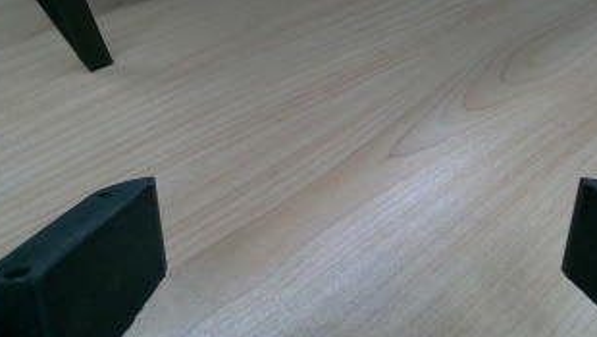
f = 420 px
Query: I need to know if the light wooden table @ column 393, row 81 is closer than 50 cm to the camera.
Result: Yep
Query: From the surface at column 536, row 112, how far is the light wooden table @ column 393, row 81 (centimetres)?
Result: 7.5 cm
Query: Between the surface at column 266, row 112 and the surface at column 264, row 91, what's the distance (centimetres)?
Result: 1.9 cm
Query: Which sits further from the lens, the surface at column 183, row 282 or the surface at column 266, row 112?
Result: The surface at column 266, row 112
Query: depth of the surface at column 264, row 91
Report lengths in centimetres.
Result: 23.2 cm
